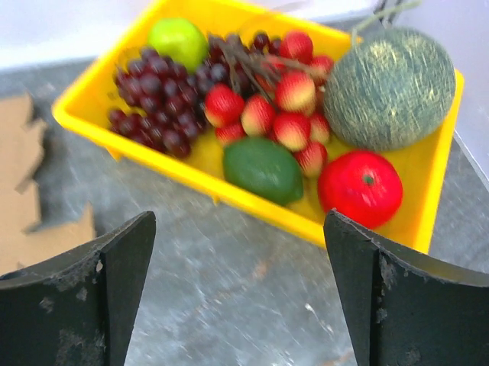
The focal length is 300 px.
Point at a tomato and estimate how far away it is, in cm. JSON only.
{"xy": [359, 184], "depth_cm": 25.6}
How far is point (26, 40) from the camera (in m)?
0.410
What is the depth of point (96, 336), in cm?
9.0
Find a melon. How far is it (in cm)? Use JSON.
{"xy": [390, 94], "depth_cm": 25.3}
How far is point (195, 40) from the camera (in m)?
0.351
